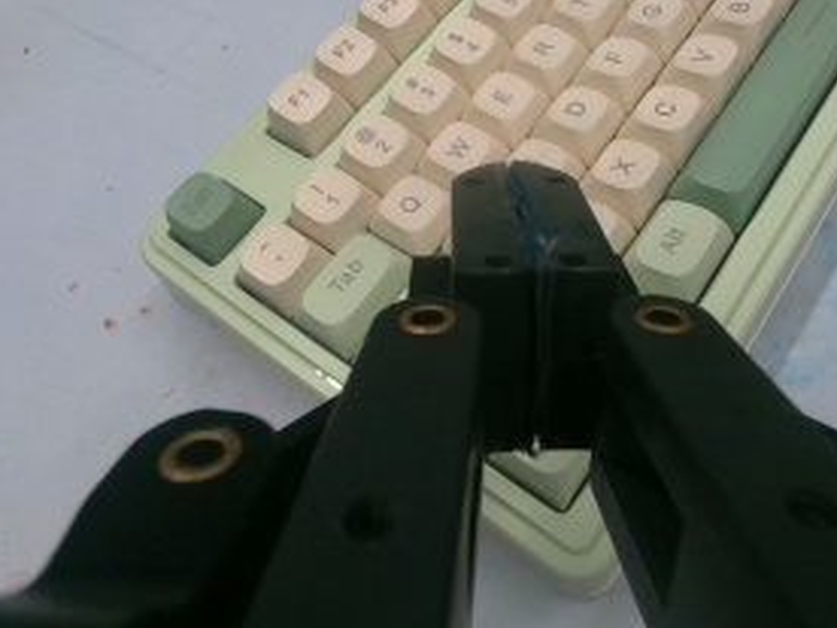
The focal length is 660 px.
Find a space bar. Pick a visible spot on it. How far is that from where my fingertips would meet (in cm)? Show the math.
Where the fingertips would meet: at (502, 236), depth ≈ 10.8 cm
Space bar: at (726, 180), depth ≈ 14.5 cm
Forward = object depth - fingertip depth = 14.5 - 10.8 = 3.7 cm
Right of the fingertips ≈ 5.1 cm
Down from the fingertips ≈ -1.4 cm
Total distance = √(forward² + right² + down²) = √(3.7² + 5.1² + (-1.4)²) = 6.5 cm
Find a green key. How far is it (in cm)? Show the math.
Location: (210, 213)
Edges: (178, 191), (238, 238)
Apparent size = √((238 - 178)² + (238 - 191)²) = 76 px
Physical size ≈ 1.9 cm
Distance = focal length × physical size / apparent size = 660 × 1.9 / 76 = 16.5 cm
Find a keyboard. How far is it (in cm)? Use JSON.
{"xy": [653, 43], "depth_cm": 16.9}
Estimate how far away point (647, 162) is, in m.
0.15
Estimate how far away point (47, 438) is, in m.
0.18
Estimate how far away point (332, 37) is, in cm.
18.1
